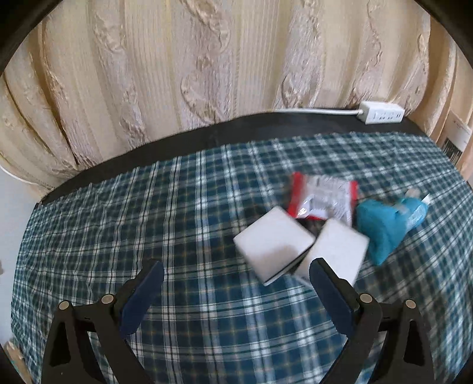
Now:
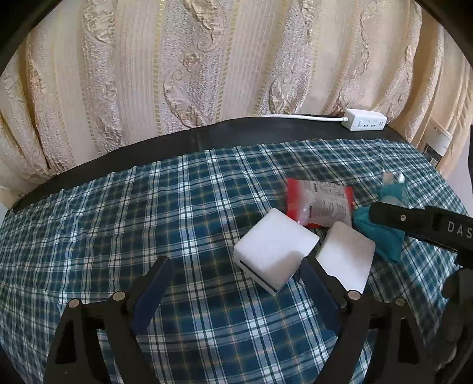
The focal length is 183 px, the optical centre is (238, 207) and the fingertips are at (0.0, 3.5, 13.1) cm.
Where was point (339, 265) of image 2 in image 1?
[332, 259]
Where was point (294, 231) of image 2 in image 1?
[290, 227]
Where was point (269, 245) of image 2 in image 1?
[266, 240]
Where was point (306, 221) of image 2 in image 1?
[306, 213]
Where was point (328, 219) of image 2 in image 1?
[328, 212]
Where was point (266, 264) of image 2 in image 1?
[262, 257]
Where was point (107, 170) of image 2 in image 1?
[132, 165]
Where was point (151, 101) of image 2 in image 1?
[170, 102]
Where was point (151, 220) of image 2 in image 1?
[172, 209]
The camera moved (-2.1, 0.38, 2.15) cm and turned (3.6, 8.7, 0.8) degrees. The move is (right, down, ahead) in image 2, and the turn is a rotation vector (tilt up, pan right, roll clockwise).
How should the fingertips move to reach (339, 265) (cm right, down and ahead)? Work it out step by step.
Match in image 1: (332, 259)
Lens distortion: too large to triangulate
Depth by eye ≈ 11.3 cm
Right of the camera ≈ 7.3 cm
Down from the camera ≈ 4.2 cm
Offset = (right, down, depth) − fingertips = (7.3, 4.2, 11.3) − (0.0, 3.5, 13.1) = (7.3, 0.7, -1.8) cm
Would the fingertips close on that exact spot? no
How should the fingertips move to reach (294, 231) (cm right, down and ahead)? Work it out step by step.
Match in image 1: (290, 227)
Lens distortion: small
Corrected for the turn = (290, 227) rotated by (-3.6, -8.7, -0.8) degrees = (262, 237)
Shift in x = 262 − 294 = -32 px
Pixels from centre = 262 − 238 = 24 px
Depth = (focal length × move right − pixels from centre × move ahead) / shift = (183 × (-2.1) − 24 × 2.15) / (-32) = (-384.3 − 51.6) / (-32) = -435.9 / (-32) = 13.6 cm
Right of the camera = (x − centre x) × depth / focal length = (294 − 238) × 13.6 / 183 = 4.2 cm
Down from the camera = (y − centre y) × depth / focal length = (231 − 207) × 13.6 / 183 = 1.8 cm
Offset = (right, down, depth) − fingertips = (4.2, 1.8, 13.6) − (0.0, 3.5, 13.1) = (4.2, -1.7, 0.5) cm
Would the fingertips close on that exact spot? maybe
